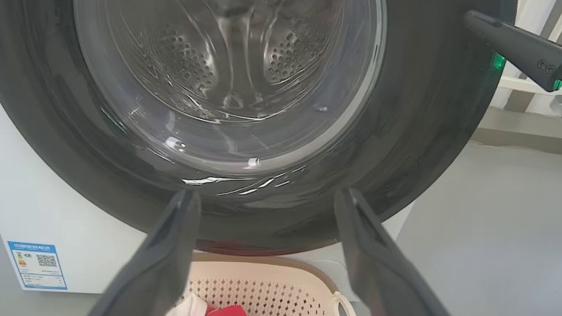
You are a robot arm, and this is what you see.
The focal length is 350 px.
- Could you estimate how far the surface at <252, 175> is from the camera?
(A) 42.6 cm (B) 10.0 cm (C) 20.6 cm (D) 4.8 cm
- (A)
- How far away does the surface at <234, 76> sit from the point where this was shot?
(A) 70.1 cm (B) 118.8 cm (C) 24.3 cm (D) 41.3 cm
- (D)
- Checking: how far is the surface at <154, 44> from my camera right now?
(A) 22.4 cm (B) 38.2 cm
- (B)
- i need the depth for the surface at <35, 21>
(A) 30.3 cm (B) 46.8 cm
- (A)
- Need depth of the surface at <263, 96> from the camera.
(A) 21.3 cm (B) 42.5 cm (C) 10.6 cm
- (B)
- Does the surface at <396, 142> fall at a range of less than 20 cm from the camera?
(A) Yes (B) No
- (B)
